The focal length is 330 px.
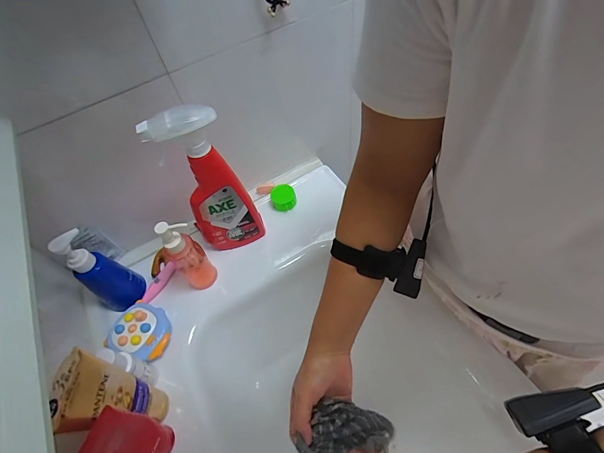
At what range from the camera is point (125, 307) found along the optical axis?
1.748 feet

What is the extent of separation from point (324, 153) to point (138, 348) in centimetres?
49.6

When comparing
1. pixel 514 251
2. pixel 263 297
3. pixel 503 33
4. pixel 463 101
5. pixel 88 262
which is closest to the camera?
pixel 503 33

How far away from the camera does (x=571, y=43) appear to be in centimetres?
16.4

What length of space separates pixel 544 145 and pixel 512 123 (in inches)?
0.88

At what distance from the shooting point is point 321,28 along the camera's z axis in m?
0.526

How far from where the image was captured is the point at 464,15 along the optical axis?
18.3 cm

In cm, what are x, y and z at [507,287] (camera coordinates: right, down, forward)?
(19.1, 5.7, 30.6)

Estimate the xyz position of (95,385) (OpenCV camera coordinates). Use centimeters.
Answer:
(-21.6, 16.7, 34.5)

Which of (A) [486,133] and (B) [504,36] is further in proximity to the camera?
(A) [486,133]

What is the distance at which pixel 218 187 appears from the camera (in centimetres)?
46.4

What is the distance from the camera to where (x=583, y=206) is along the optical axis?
8.22 inches

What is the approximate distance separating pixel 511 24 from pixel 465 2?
27 mm

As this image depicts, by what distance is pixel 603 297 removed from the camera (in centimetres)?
24.0

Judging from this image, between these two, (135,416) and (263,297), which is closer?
(135,416)

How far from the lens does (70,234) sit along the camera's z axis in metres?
0.430

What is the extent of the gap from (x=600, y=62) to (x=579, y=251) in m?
0.132

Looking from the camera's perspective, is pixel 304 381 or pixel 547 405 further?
pixel 304 381

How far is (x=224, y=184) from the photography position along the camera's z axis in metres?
0.466

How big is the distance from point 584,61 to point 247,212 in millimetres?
433

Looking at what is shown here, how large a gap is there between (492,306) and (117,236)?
591mm

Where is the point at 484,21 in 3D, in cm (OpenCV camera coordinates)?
(9.9, -11.2, 17.9)

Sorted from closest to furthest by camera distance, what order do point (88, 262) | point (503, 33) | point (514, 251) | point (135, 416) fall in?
1. point (503, 33)
2. point (514, 251)
3. point (135, 416)
4. point (88, 262)
